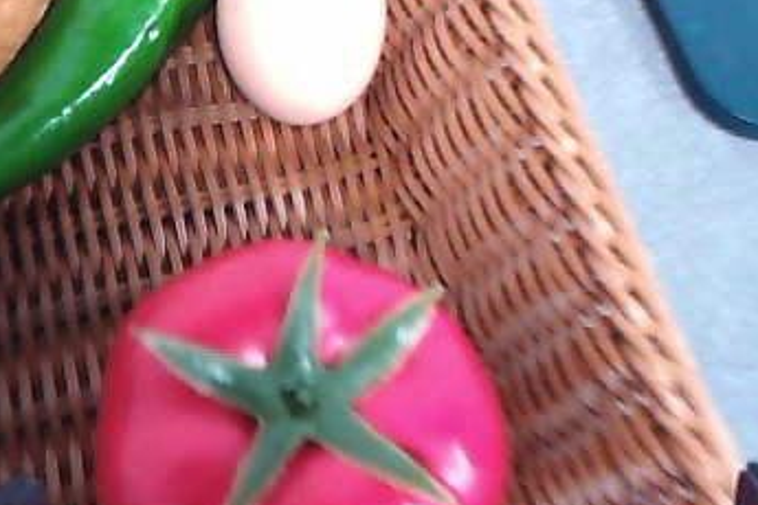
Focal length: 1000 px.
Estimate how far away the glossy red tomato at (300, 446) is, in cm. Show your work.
Physical size ≈ 7.6 cm
Opposite edges: (102, 412), (503, 482)
Size in pixels = √((503 - 102)² + (482 - 412)²) = 407 px
Depth = focal length · physical size / size in pixels = 1000 · 7.6 / 407 = 18.7 cm
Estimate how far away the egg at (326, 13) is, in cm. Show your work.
Physical size ≈ 4.2 cm
Opposite edges: (218, 13), (385, 13)
Size in pixels = 385 - 218 = 167 px
Depth = focal length · physical size / size in pixels = 1000 · 4.2 / 167 = 25.1 cm
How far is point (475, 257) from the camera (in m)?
0.247
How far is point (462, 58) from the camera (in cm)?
24.6
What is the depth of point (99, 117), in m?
0.250
